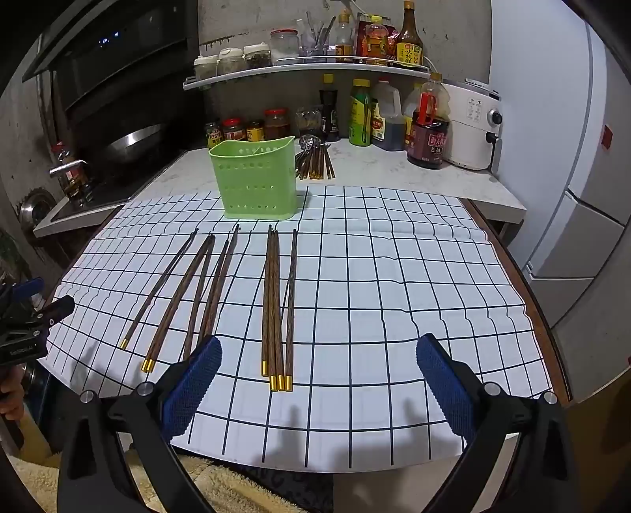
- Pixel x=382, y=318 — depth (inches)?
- Around 11 inches.
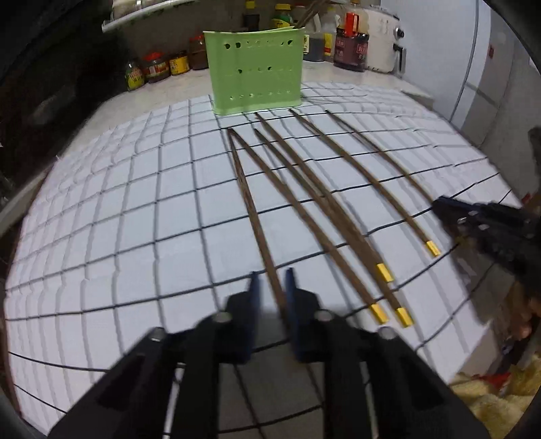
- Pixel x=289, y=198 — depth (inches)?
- Around 7 inches.
